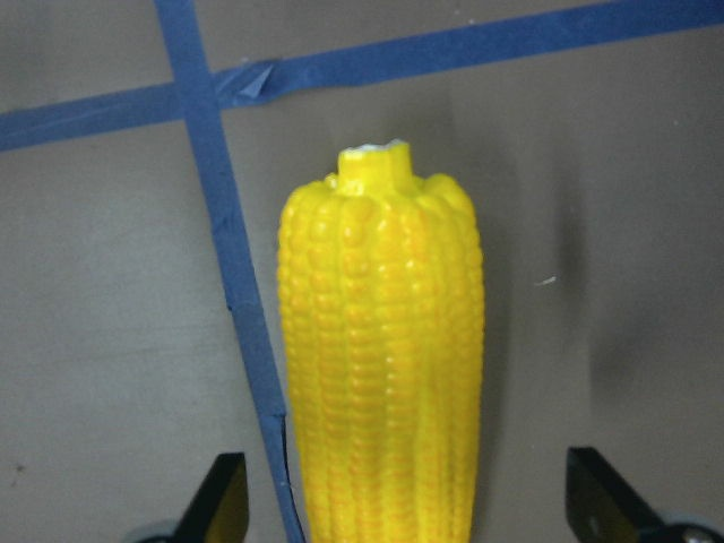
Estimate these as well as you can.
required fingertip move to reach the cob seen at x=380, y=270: 0.008 m left; 0.063 m up; 0.041 m back
